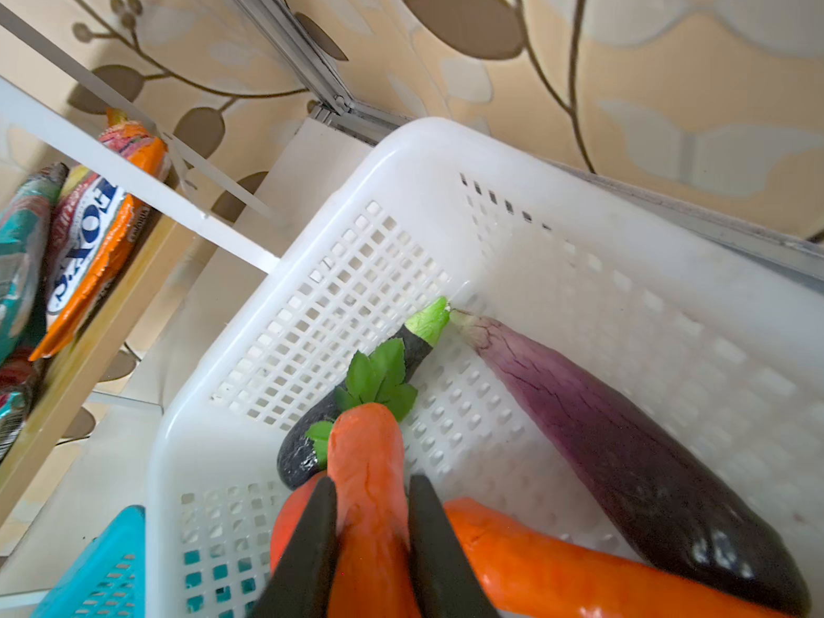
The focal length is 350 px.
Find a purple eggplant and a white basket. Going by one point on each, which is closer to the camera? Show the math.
Purple eggplant: pixel (681, 516), depth ≈ 11.9 cm
White basket: pixel (736, 354), depth ≈ 9.0 cm
Compare the depths: 9.0 < 11.9
Answer: white basket
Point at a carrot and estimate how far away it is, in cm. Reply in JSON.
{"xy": [541, 577], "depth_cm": 12.9}
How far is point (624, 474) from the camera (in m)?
0.133
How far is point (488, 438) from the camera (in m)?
0.206
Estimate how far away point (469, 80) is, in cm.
29.9
